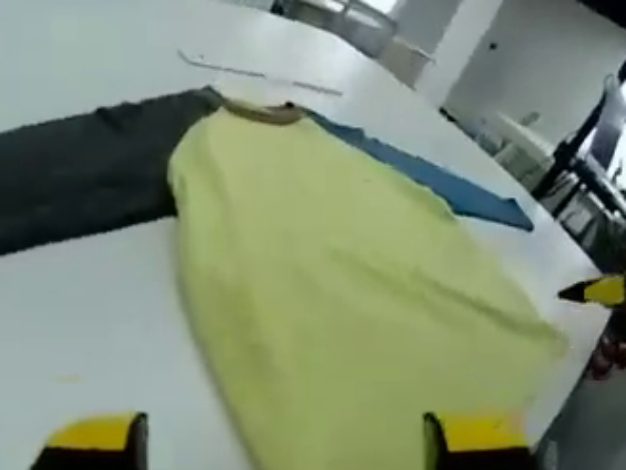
So how far away from us is the spot at pixel 78,335 in this picture (centimetres)?
17.0
Which one is more in the foreground, the spot at pixel 332,84 or the spot at pixel 567,97?
spot at pixel 332,84
How far away does the spot at pixel 265,434 sit from the point where this was shot (centimetres)?
17.6
